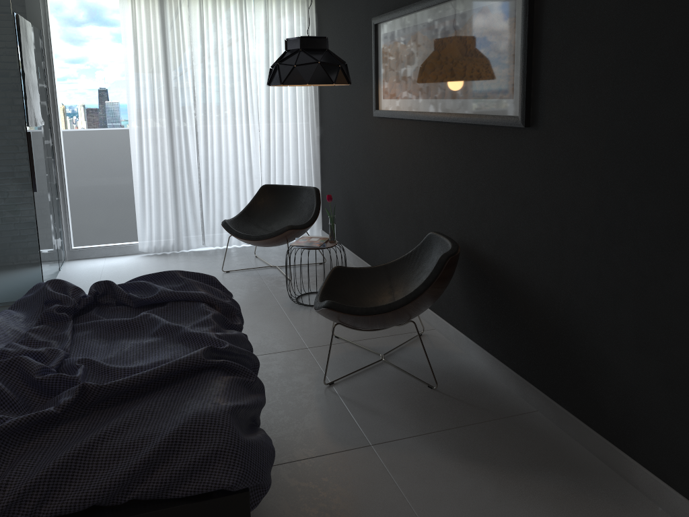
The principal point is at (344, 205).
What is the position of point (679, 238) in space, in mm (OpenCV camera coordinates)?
(1133, 112, 2012)

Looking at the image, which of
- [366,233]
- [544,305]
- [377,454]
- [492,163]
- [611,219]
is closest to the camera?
[611,219]

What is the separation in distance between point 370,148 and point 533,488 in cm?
296

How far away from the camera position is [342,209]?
5570 millimetres

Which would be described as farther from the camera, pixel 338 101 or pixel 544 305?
pixel 338 101

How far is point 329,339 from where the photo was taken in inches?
146

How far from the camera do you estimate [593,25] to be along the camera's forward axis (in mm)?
2324

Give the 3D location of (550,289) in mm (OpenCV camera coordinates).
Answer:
(933, 380, 2697)

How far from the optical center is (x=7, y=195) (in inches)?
170

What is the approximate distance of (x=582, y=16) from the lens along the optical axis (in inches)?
93.6

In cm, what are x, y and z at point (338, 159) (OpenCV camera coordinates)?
(-5, -43, 558)

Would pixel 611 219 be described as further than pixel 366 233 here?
No

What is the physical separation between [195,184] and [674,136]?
4.61m

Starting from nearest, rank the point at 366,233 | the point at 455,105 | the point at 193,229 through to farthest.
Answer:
the point at 455,105
the point at 366,233
the point at 193,229

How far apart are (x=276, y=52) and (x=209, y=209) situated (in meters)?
1.68

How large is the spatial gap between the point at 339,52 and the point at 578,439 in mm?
3801

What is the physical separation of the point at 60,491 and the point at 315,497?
95 centimetres

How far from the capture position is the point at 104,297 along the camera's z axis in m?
2.79

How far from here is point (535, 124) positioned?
2715 mm

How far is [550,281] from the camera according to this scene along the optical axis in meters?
2.69

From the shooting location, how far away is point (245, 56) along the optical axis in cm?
579

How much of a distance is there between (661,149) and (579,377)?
1056 mm
